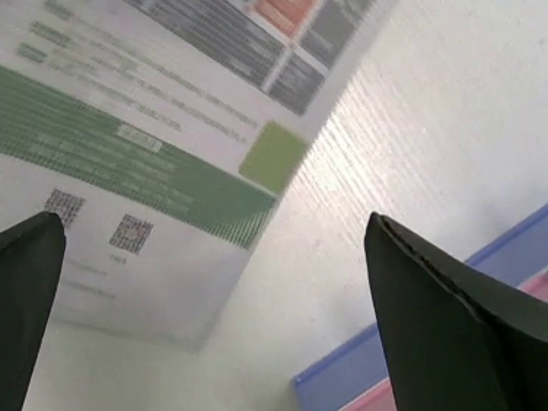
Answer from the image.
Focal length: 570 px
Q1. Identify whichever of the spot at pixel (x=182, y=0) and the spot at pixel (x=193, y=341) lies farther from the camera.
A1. the spot at pixel (x=193, y=341)

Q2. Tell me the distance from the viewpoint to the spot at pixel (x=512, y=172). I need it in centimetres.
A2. 39.2 centimeters

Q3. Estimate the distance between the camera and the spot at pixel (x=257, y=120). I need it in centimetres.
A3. 34.3 centimeters

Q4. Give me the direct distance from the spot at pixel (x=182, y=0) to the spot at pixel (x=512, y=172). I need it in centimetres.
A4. 25.0 centimeters

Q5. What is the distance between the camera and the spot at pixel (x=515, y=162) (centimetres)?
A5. 39.2 centimeters

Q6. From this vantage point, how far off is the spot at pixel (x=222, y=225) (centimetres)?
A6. 36.2 centimeters

